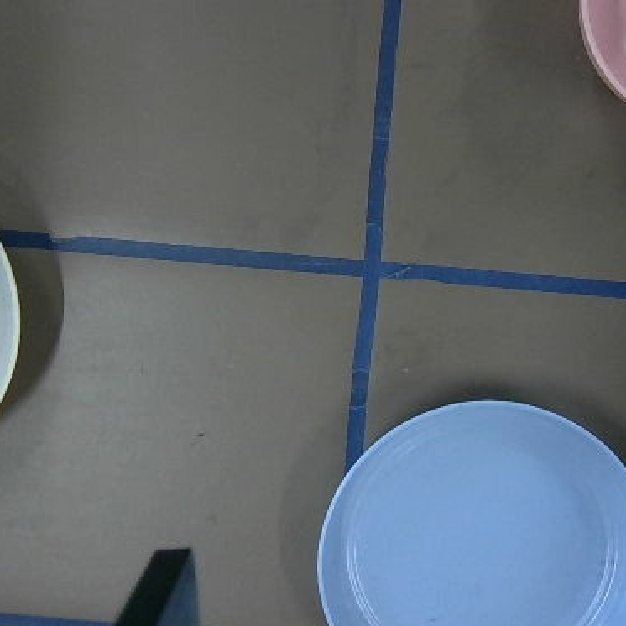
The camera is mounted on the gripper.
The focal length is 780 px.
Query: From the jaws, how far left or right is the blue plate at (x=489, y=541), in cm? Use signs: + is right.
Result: +6.0
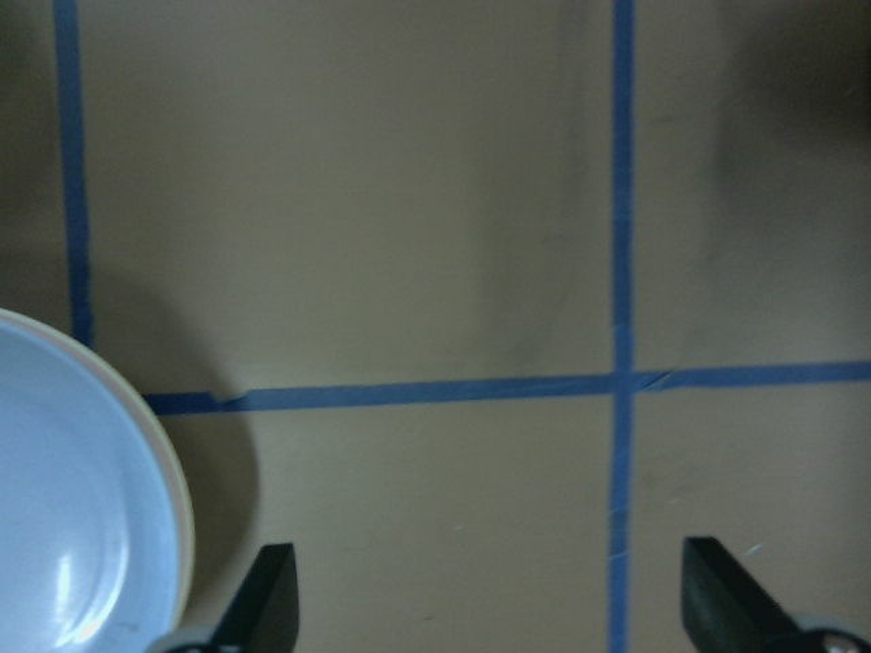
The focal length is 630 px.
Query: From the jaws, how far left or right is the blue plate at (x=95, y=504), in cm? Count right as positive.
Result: -16.6
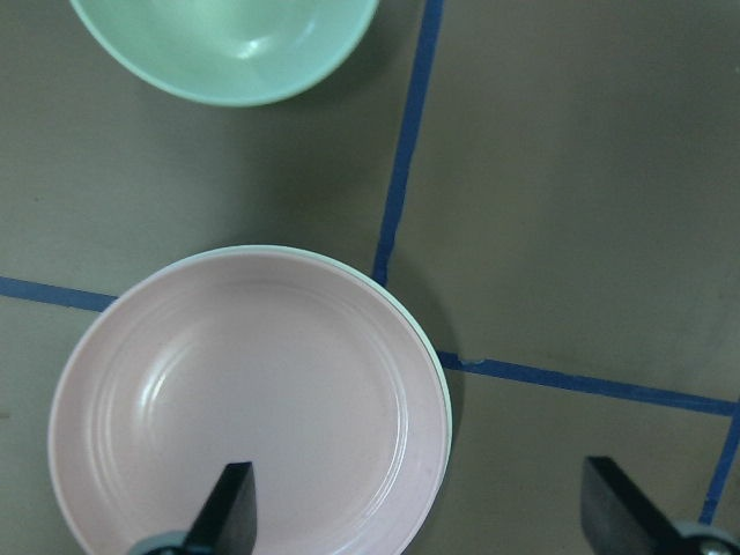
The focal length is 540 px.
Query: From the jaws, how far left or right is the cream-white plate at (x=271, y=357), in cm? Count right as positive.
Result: -7.1
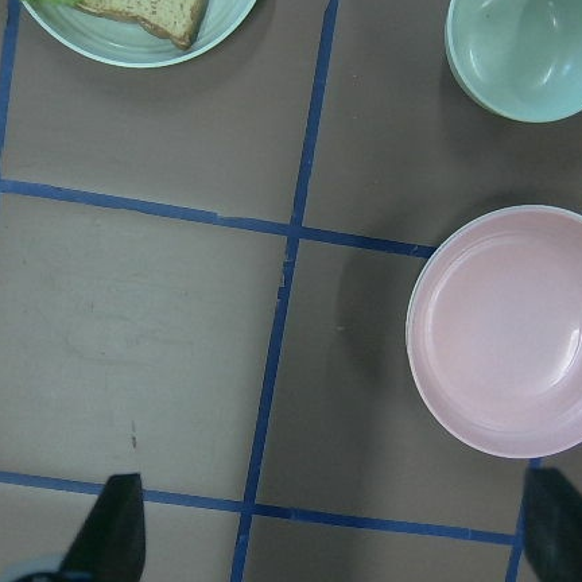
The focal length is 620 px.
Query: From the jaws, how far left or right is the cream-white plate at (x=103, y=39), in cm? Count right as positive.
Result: -15.3
